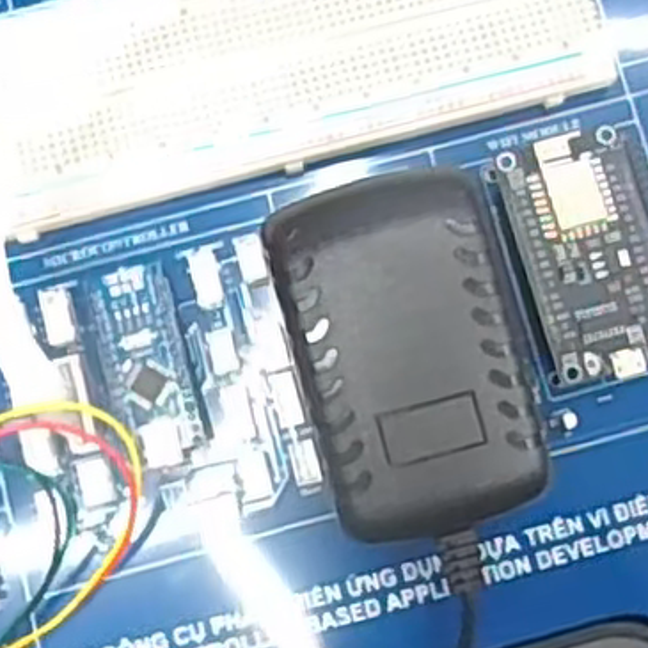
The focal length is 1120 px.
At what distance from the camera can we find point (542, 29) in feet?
0.89

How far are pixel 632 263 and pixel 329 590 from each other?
105mm

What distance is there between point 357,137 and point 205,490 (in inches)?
3.67

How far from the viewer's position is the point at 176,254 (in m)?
0.28

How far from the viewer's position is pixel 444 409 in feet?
0.78

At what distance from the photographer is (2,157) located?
0.27 metres

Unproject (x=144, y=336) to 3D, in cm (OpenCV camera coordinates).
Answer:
(-4.2, 0.3, 26.2)

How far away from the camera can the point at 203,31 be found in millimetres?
272

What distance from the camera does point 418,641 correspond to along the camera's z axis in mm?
269

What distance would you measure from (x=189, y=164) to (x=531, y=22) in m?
0.09

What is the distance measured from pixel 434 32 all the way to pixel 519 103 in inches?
1.09

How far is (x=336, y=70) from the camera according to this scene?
27.1 centimetres

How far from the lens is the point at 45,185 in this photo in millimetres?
270

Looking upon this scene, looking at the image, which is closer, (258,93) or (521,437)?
(521,437)

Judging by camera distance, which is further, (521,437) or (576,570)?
(576,570)

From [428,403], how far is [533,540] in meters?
0.06

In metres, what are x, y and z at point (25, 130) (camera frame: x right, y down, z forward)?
(-0.073, -0.047, 0.270)

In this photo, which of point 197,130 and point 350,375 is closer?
point 350,375

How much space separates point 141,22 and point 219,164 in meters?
0.04

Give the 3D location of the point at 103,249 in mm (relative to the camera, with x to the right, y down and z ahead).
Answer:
(-55, -19, 278)

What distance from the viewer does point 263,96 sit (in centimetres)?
26.9
